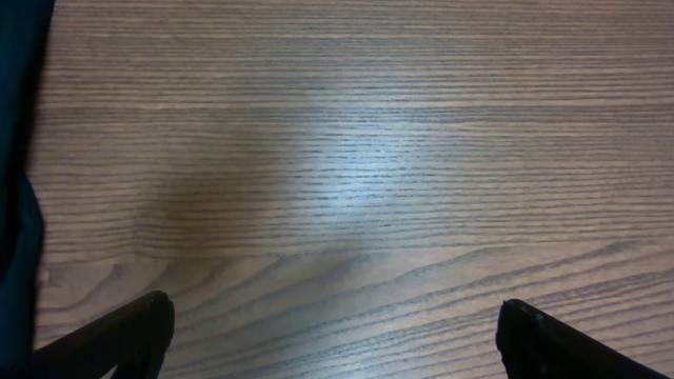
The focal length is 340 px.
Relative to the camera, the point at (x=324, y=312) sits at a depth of 21.3 centimeters.
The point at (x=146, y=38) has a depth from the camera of 19.8 centimeters.
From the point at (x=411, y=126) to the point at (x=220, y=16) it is 13.3 centimeters.
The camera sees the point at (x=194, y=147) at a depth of 20.2 centimeters.
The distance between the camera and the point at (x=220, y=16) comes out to 20.2 centimeters.
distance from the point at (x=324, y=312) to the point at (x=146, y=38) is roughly 19.5 centimeters
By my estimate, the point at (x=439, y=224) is 22.1 centimeters from the camera.
